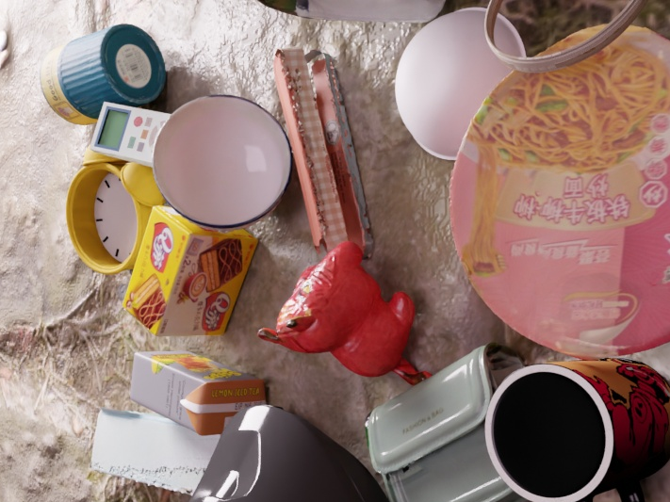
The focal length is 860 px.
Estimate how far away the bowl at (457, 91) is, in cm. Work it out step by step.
Edge pixels: (504, 17), (419, 146)
True size: about 11.2 cm
Apparent size = sqrt((504 - 419)^2 + (146 - 17)^2) = 154 px
Distance = focal length * true size / apparent size = 860 * 11.2 / 154 = 62.5 cm
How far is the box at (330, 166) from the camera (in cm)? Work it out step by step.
Edge pixels: (300, 48), (343, 241)
True size: about 16.4 cm
Apparent size = sqrt((343 - 300)^2 + (241 - 48)^2) = 198 px
Distance = focal length * true size / apparent size = 860 * 16.4 / 198 = 71.2 cm
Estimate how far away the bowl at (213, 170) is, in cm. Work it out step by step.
Edge pixels: (152, 160), (291, 160)
True size: about 12.2 cm
Apparent size = 291 - 152 = 139 px
Distance = focal length * true size / apparent size = 860 * 12.2 / 139 = 75.5 cm
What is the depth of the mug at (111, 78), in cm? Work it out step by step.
Edge pixels: (44, 95), (161, 53)
True size: about 12.7 cm
Apparent size = sqrt((161 - 44)^2 + (95 - 53)^2) = 124 px
Distance = focal length * true size / apparent size = 860 * 12.7 / 124 = 88.1 cm
